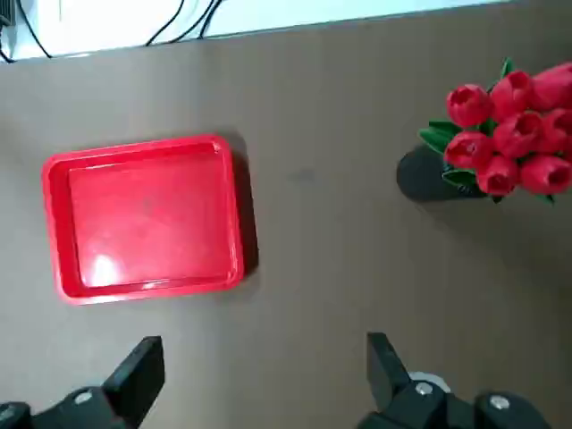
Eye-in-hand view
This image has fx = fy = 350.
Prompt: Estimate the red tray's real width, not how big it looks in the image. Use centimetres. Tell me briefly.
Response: Just about 33.3cm.

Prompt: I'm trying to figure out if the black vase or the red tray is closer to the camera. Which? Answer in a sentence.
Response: The black vase is closer to the camera.

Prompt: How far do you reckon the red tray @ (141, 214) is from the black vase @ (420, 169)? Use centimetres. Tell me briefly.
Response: About 47.1cm.

